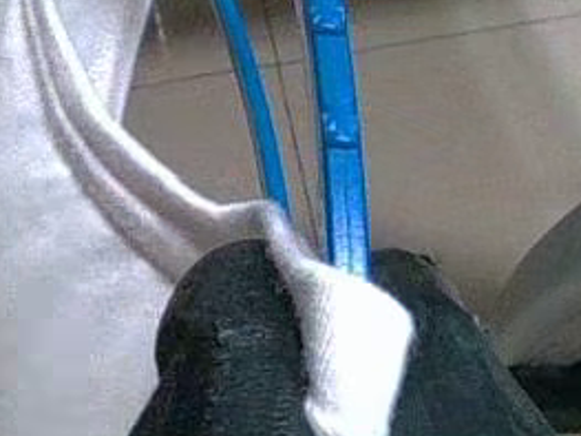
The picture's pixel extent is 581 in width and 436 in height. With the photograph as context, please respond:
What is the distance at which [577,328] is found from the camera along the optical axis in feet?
1.893

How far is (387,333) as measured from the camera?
0.070 m

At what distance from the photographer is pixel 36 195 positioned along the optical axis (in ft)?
0.456

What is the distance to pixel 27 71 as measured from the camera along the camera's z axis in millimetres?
152

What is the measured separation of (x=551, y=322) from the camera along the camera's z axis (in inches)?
23.12

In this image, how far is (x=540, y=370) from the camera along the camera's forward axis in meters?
0.628

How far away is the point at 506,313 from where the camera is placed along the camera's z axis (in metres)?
0.644

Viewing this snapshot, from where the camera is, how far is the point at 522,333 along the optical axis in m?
0.622
